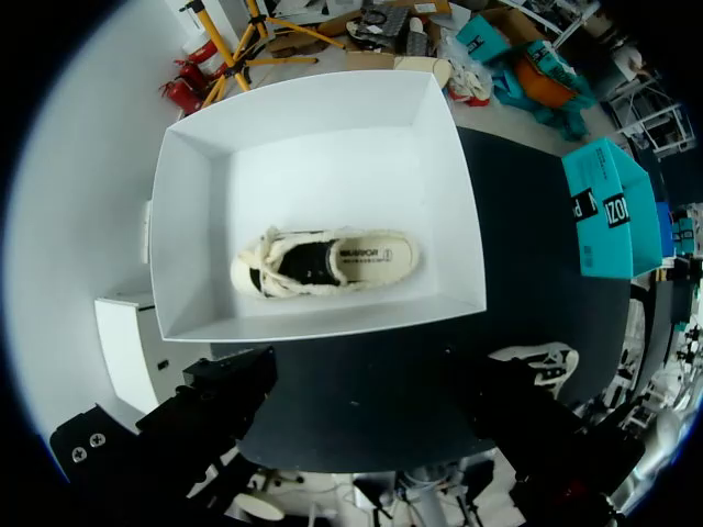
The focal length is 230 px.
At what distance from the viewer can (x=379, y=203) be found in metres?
0.342

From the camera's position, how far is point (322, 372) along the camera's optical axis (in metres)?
0.344

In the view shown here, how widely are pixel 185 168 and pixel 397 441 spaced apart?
0.601 meters

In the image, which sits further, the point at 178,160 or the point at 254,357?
the point at 178,160

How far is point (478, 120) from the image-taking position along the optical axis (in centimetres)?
108.1

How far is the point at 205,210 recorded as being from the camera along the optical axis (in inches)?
13.00

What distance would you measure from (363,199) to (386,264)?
0.350 feet

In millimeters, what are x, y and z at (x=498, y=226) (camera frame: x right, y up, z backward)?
(244, 74, -347)

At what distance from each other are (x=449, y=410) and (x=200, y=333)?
425 mm

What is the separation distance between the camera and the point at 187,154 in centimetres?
26.4

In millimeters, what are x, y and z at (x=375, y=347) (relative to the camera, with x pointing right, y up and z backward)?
(27, -121, -345)

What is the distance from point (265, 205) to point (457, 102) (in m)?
1.414

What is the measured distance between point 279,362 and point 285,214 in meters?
0.238

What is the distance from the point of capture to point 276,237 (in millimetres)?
282

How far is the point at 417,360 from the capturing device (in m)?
0.345

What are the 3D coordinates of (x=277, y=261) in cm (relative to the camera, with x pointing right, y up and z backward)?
(-9.9, 0.9, -27.6)

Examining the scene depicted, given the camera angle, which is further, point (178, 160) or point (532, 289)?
point (532, 289)

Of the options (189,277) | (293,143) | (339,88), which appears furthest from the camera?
(293,143)

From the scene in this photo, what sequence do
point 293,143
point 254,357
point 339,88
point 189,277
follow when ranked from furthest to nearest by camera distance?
point 293,143, point 189,277, point 339,88, point 254,357

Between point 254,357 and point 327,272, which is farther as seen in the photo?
point 327,272

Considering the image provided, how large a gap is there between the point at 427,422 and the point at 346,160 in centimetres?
47.7

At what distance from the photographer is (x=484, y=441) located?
1.138ft

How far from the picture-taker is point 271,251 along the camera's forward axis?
0.878 ft
